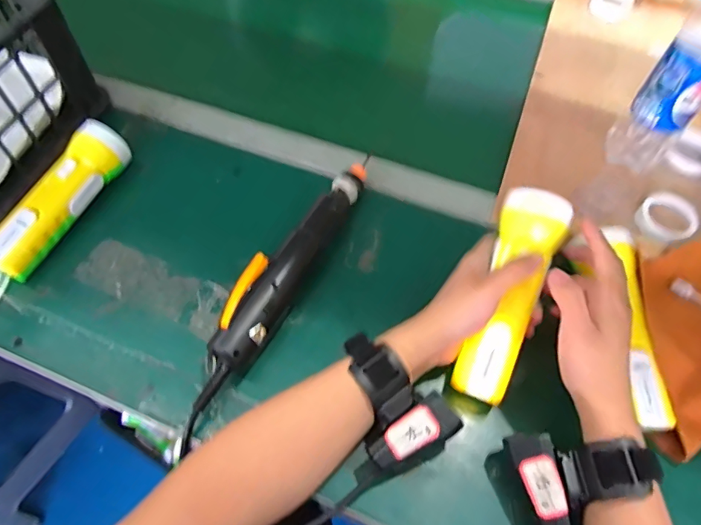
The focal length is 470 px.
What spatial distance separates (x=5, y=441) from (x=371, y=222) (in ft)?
3.59

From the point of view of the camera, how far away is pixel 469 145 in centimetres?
108.1

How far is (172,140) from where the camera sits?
1.770 feet

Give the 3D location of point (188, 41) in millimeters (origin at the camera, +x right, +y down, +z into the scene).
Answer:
(-350, -475, 1024)

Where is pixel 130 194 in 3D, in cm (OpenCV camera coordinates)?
(-24.0, -7.4, 51.4)

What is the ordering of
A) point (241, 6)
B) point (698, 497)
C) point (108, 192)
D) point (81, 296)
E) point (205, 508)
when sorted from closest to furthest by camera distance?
point (205, 508), point (698, 497), point (81, 296), point (108, 192), point (241, 6)

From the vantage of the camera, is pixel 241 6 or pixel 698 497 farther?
pixel 241 6

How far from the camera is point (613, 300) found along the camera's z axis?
1.129 feet

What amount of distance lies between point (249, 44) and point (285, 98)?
14.5 cm

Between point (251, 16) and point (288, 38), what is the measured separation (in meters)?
0.09

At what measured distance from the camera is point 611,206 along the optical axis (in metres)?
0.51

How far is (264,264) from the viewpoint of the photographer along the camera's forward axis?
0.41 meters

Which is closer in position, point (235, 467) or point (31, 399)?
point (235, 467)

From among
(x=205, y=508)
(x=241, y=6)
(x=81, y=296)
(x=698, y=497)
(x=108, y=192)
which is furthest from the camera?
(x=241, y=6)

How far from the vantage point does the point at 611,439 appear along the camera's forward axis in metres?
0.32

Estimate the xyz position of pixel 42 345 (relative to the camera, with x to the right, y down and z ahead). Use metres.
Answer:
(-0.279, 0.076, 0.427)

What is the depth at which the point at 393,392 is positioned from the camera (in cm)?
35.8

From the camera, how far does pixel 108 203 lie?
1.660 ft

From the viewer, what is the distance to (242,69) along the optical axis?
3.581 ft

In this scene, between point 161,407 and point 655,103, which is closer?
point 161,407

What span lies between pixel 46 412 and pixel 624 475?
1238mm

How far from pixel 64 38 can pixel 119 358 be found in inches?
13.53

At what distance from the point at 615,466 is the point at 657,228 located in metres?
0.28
